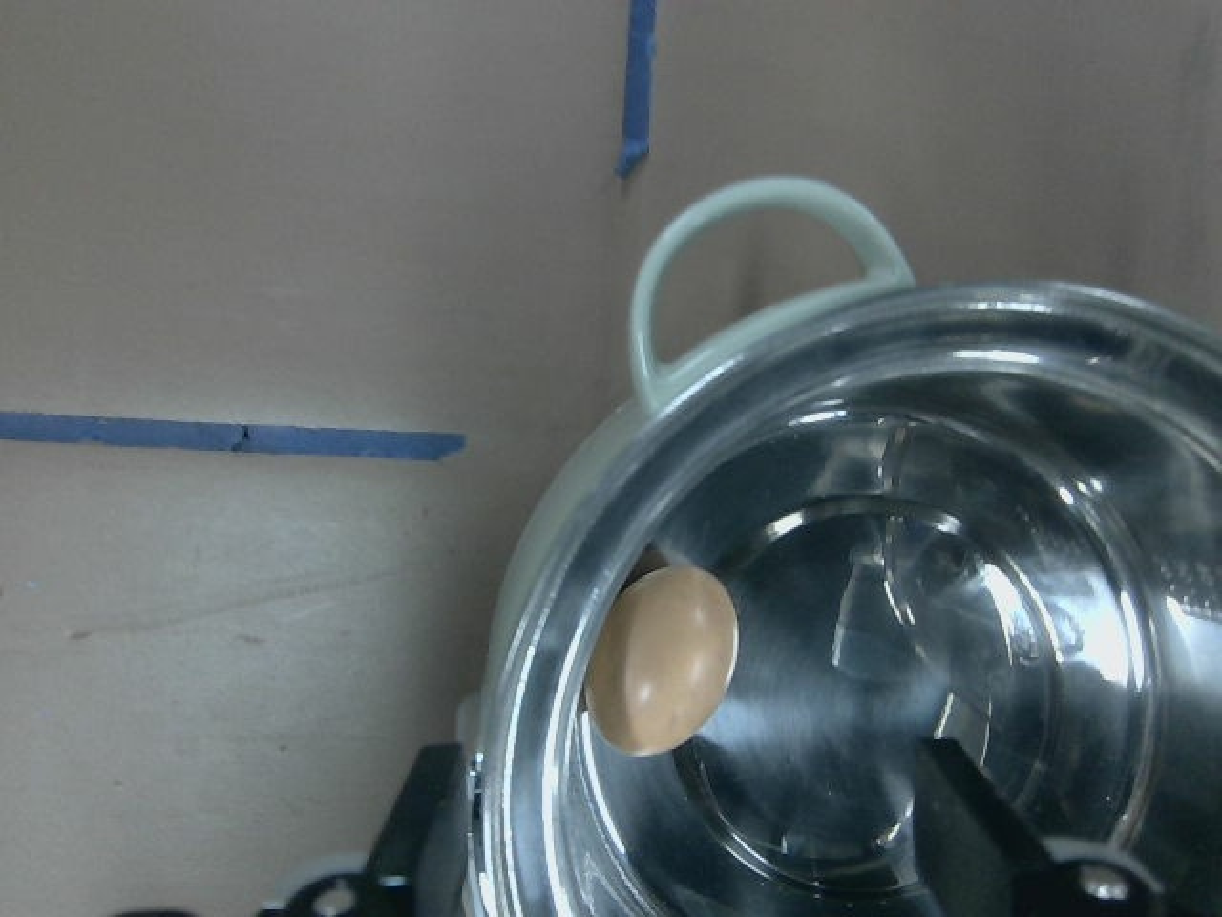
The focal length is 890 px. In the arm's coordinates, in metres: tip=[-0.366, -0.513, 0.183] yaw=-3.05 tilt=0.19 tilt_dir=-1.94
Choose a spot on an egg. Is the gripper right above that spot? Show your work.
Egg: pixel (663, 658)
Spot straight below the gripper: (633, 679)
Gap right in the image ≈ 0.009 m
Gap up in the image ≈ 0.006 m
Image right, in the arm's axes = (cos(yaw), sin(yaw)) = (cos(-3.05), sin(-3.05)) = (-0.996, -0.091)
Image up, in the arm's axes = (-sin(yaw), cos(yaw)) = (0.091, -0.996)
Move = gap right × image right + gap up × image up = 0.009 × (-0.996, -0.091) + 0.006 × (0.091, -0.996) = (-0.008, -0.007) m
New position = tip + move = (-0.366, -0.513) + (-0.008, -0.007) = (-0.374, -0.520) m
Length of the move = √((-0.008)² + (-0.007)²) = 0.011 m
Lined up (within 0.02 m)? 0.011 < 0.02, so yes
